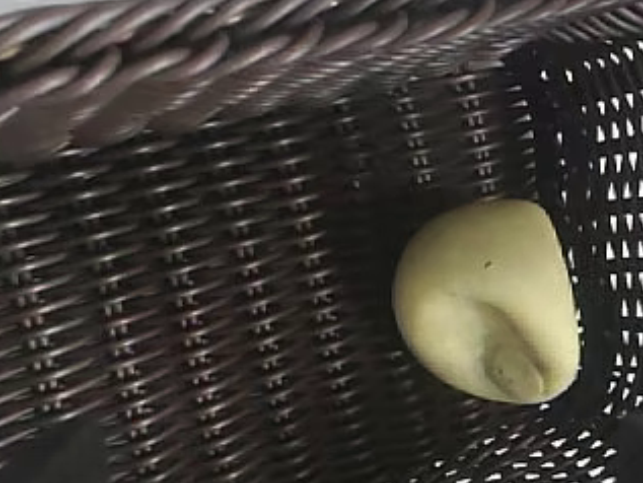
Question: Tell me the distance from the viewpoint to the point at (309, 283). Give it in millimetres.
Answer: 296 mm

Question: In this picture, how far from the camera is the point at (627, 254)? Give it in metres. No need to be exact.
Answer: 0.32 m

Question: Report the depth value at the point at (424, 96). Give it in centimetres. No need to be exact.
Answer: 31 cm

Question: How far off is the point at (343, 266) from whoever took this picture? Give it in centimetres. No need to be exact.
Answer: 30 cm

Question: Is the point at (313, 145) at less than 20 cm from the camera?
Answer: Nope

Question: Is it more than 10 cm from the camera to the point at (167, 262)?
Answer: Yep

